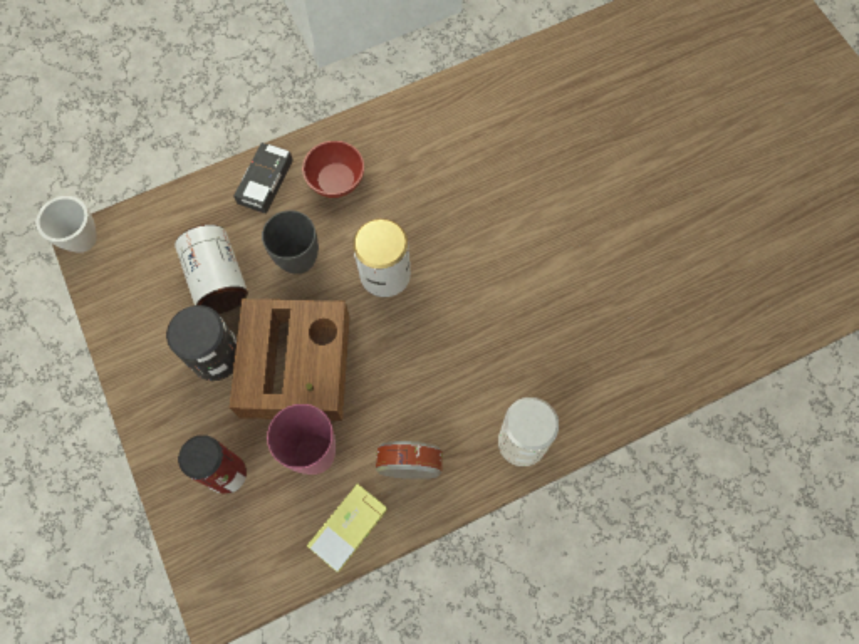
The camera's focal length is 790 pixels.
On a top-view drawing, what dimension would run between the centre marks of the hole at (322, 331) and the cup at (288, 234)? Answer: 14.2 centimeters.
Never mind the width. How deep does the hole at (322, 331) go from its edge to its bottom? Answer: 3.8 centimeters.
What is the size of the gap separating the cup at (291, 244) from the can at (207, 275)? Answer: 4.7 centimeters.
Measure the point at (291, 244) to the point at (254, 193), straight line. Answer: 9.5 centimeters.
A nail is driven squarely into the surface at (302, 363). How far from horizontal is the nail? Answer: 90°.
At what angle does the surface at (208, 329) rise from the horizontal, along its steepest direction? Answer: 0°.
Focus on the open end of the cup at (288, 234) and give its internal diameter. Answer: 7.0 centimeters.
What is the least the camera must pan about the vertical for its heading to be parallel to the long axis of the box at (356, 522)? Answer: 40°.
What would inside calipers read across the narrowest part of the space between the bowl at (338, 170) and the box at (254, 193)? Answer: 3.2 centimeters.
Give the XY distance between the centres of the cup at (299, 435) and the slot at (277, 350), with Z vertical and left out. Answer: 13.8 centimeters.
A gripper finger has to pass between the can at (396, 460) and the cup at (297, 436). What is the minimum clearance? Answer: 5.3 centimeters.
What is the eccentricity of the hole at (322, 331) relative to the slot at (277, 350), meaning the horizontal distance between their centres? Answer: 6.6 centimeters.
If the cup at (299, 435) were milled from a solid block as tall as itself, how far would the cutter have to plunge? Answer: 12.2 centimeters.
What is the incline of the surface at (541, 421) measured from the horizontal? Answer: 0°.
